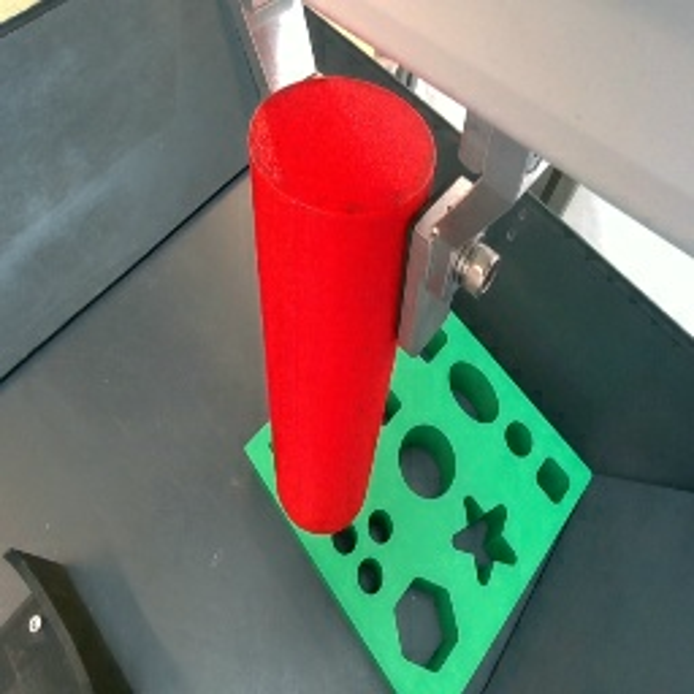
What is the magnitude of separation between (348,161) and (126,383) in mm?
410

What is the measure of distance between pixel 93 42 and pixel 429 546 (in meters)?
0.527

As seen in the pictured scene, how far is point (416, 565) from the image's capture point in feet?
1.167

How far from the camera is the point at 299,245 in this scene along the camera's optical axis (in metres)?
0.123

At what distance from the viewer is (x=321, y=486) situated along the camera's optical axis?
20.4 cm

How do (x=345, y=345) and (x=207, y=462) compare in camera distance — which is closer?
(x=345, y=345)

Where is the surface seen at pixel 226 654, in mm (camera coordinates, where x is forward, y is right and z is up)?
(370, -99, -204)

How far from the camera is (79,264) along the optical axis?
18.52 inches

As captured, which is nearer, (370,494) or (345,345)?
(345,345)

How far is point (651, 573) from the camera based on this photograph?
352 mm

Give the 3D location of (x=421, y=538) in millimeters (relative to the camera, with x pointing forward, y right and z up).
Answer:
(364, 71, -124)

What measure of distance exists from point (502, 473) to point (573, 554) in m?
0.094

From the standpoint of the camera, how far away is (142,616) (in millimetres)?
377

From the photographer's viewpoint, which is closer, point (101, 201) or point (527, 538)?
point (527, 538)

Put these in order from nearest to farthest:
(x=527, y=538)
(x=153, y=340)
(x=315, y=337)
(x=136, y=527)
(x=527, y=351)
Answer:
(x=315, y=337)
(x=527, y=538)
(x=136, y=527)
(x=527, y=351)
(x=153, y=340)

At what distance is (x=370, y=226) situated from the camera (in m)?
0.116

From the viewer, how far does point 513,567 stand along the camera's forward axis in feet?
1.174

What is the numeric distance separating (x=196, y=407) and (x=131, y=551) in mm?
118

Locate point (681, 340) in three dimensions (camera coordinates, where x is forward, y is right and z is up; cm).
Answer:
(33.8, 27.6, 0.4)

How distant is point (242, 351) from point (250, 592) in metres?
0.189

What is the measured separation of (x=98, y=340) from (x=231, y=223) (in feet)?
0.607

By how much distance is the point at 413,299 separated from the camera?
0.418 feet

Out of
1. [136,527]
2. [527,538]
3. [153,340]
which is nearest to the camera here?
[527,538]
